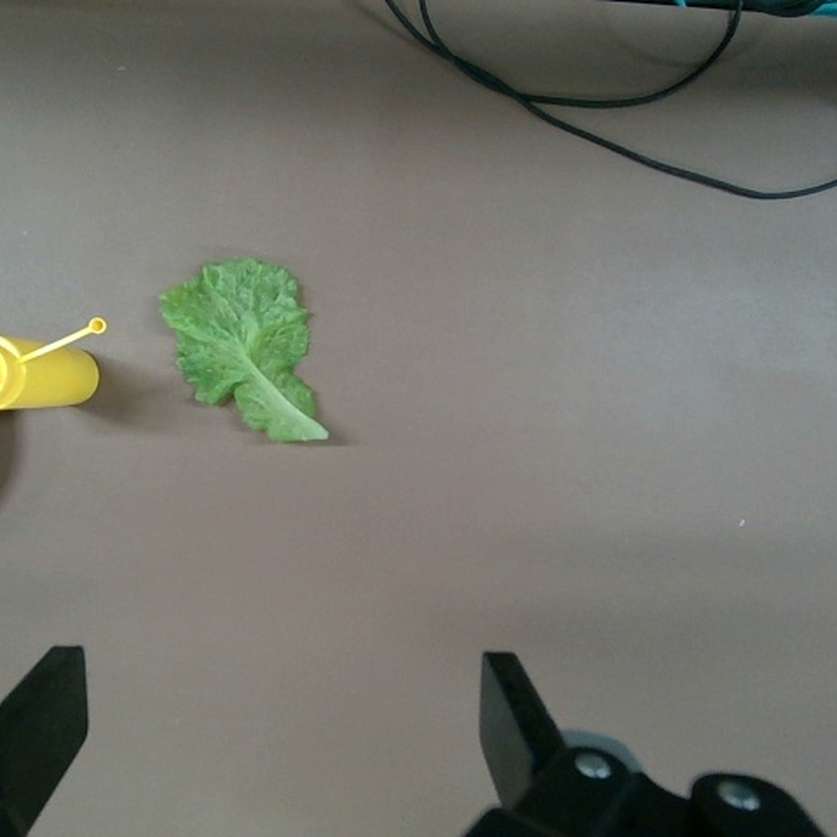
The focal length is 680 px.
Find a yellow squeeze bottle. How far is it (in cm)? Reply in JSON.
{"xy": [2, 374], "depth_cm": 41.4}
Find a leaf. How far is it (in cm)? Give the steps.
Pixel: (238, 318)
Edges: (226, 263), (253, 428)
Size in the image = √((253 − 226)² + (428 − 263)²) = 167 px
Actual size ≈ 13.6 cm
Depth = focal length × actual size / size in the image = 680 × 13.6 / 167 = 55.4 cm
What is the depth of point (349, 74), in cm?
54.9
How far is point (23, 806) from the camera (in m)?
0.12
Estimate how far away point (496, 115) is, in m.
0.55
